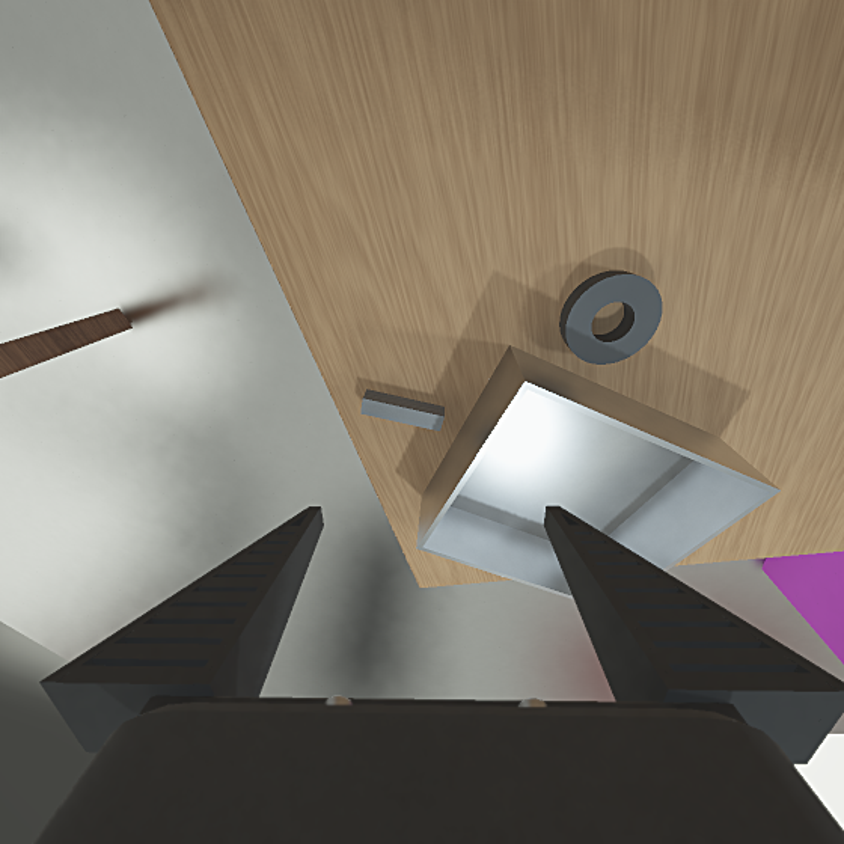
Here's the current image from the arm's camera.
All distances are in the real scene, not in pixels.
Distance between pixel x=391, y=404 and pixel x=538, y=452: 16.5 centimeters
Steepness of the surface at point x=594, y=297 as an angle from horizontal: 1°
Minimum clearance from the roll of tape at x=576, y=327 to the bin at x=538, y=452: 1.8 centimeters
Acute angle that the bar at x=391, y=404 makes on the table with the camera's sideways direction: 12°
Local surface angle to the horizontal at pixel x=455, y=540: 90°
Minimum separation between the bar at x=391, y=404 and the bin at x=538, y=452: 2.3 centimeters
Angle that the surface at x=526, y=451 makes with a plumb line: 90°
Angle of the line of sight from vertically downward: 33°
